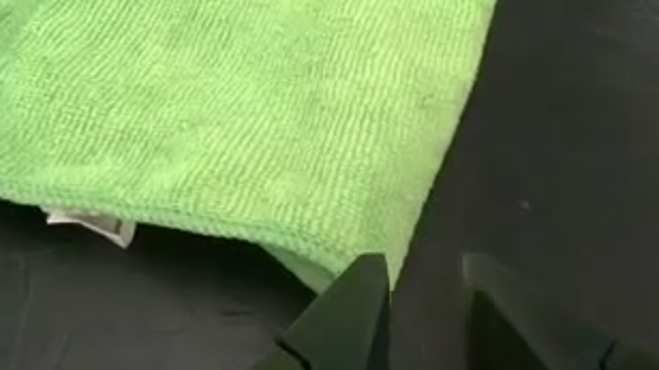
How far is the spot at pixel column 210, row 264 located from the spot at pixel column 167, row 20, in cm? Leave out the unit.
6.5
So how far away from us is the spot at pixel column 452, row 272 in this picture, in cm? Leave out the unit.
17.8
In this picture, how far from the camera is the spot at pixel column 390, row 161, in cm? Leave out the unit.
16.6
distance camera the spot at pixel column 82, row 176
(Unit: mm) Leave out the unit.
161
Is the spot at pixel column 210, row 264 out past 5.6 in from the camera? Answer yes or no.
yes
